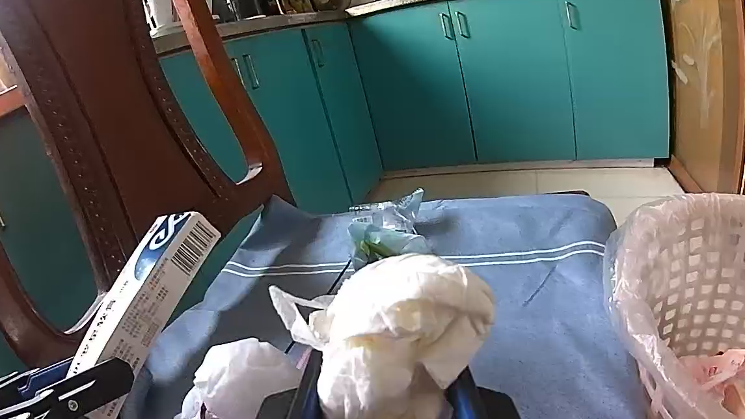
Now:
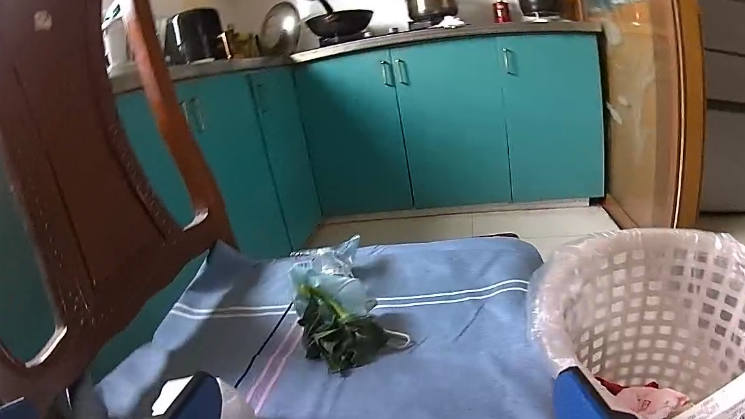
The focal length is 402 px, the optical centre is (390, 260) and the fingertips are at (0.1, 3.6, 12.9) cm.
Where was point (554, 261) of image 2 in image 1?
[633, 222]
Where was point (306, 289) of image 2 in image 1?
[366, 246]
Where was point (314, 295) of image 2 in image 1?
[374, 252]
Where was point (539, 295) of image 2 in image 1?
[618, 259]
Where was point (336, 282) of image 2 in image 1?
[398, 239]
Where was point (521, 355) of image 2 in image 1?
[596, 326]
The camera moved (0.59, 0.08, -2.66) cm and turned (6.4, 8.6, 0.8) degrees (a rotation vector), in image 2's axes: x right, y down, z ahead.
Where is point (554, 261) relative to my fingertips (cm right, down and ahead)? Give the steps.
In image 1: (633, 222)
Lens distortion: too large to triangulate
Depth by eye ≈ 31.7 cm
Right of the camera ≈ 13.7 cm
Down from the camera ≈ 0.1 cm
Offset = (right, down, depth) - fingertips = (13.7, 0.1, 31.7) - (0.1, 3.6, 12.9) = (13.6, -3.5, 18.8) cm
Between the fingers? no
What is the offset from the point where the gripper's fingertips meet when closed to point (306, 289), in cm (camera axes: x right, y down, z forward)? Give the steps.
In image 1: (366, 246)
Lens distortion: small
With the camera's turn undone = (366, 246) rotated by (-6.4, -8.6, -0.8) degrees = (304, 292)
Shift in y = 292 - 289 = 3 px, too small to triangulate
Depth by eye ≈ 33.7 cm
Right of the camera ≈ -7.2 cm
Down from the camera ≈ 2.5 cm
Offset = (right, down, depth) - fingertips = (-7.2, 2.5, 33.7) - (0.1, 3.6, 12.9) = (-7.3, -1.1, 20.8) cm
Between the fingers? no
